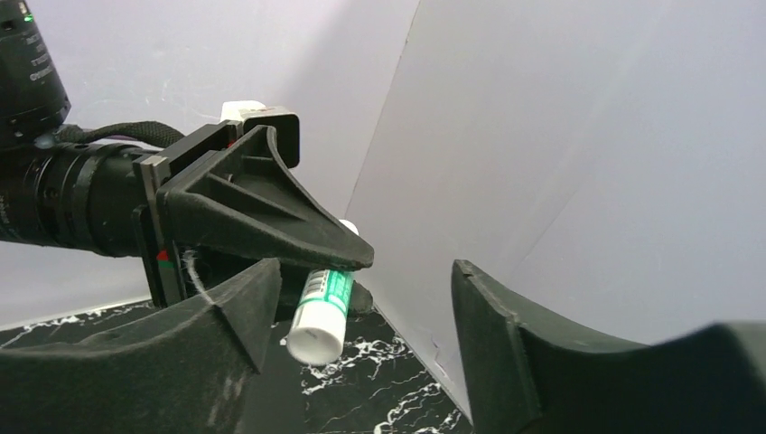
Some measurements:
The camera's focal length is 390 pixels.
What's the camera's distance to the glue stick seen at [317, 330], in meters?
0.133 m
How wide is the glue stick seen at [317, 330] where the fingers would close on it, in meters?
0.019 m
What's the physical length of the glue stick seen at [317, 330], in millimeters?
37 mm
